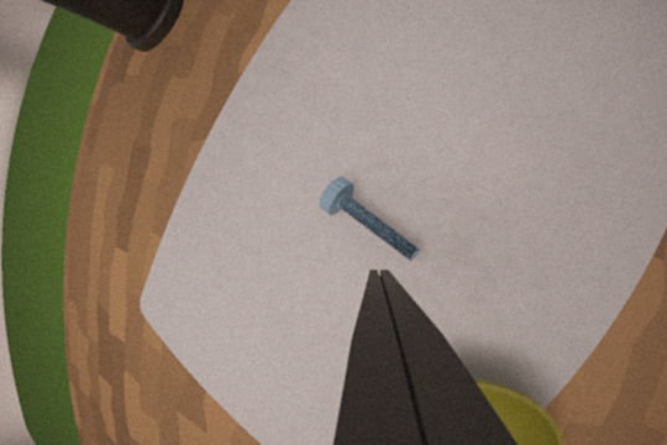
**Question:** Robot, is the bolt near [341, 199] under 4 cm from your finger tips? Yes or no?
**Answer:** No.

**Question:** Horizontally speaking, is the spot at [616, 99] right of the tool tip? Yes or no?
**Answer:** Yes.

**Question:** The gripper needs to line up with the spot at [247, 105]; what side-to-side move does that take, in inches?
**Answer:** Left: 3.6 in.

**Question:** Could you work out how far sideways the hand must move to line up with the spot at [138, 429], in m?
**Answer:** Left: 0.276 m.

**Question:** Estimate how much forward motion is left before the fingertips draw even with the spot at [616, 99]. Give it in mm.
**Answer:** 59 mm.

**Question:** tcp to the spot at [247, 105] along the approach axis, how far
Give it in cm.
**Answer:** 15.3 cm.

